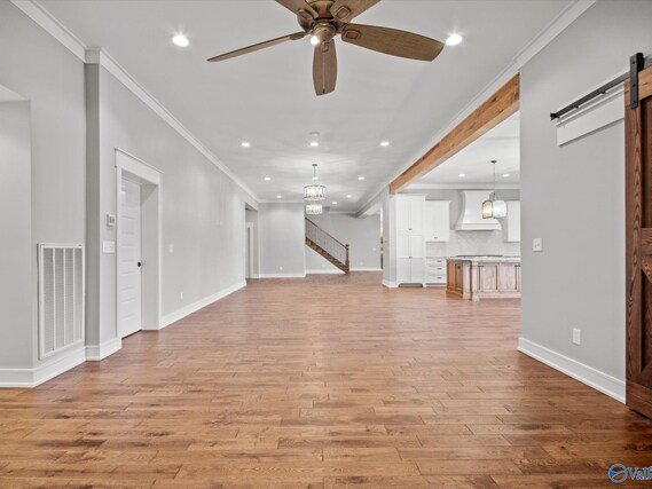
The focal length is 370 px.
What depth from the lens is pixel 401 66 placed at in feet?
13.3

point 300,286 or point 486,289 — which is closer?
point 486,289

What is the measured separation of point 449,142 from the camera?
603 centimetres

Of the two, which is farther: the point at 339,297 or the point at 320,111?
the point at 339,297

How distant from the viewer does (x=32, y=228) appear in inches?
114

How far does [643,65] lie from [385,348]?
3.14 meters

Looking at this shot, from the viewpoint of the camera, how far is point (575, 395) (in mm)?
2794

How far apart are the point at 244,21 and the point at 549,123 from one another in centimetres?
289

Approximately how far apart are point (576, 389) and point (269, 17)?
3.87 metres

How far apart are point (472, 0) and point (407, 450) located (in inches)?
130

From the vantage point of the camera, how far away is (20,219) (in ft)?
9.37

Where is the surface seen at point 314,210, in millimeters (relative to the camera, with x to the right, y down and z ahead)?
(-325, -937, 10065)

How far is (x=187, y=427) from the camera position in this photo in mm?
2245

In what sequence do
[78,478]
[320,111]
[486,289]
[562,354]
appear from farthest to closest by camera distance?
[486,289]
[320,111]
[562,354]
[78,478]

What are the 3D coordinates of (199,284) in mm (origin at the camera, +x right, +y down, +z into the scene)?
(-2416, 767, 6971)

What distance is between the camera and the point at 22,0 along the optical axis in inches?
111

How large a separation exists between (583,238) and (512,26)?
1.97 metres

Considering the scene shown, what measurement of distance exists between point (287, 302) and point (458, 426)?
5632mm

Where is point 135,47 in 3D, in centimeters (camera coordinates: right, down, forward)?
(-185, -191, 351)

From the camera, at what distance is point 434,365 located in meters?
3.50

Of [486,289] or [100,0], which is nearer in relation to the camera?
[100,0]

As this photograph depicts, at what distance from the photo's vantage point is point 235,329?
511 cm

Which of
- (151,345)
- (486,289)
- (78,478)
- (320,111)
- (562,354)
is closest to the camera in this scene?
(78,478)
